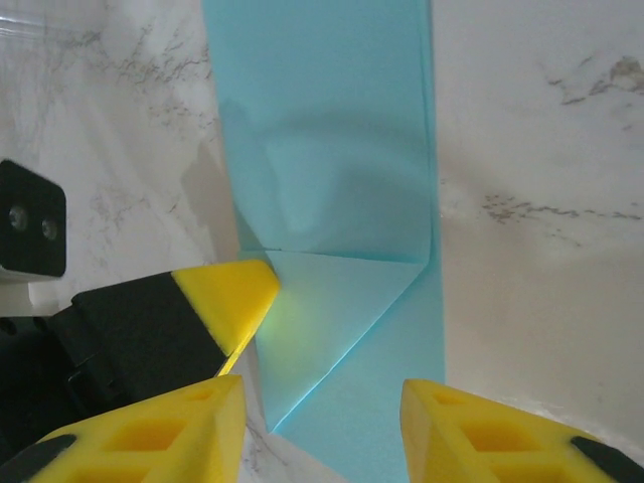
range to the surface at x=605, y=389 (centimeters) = 8.6
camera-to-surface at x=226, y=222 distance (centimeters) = 18.5
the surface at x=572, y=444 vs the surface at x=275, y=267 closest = surface at x=572, y=444
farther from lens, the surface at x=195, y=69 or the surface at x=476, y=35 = surface at x=195, y=69
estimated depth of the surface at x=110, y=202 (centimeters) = 30.2
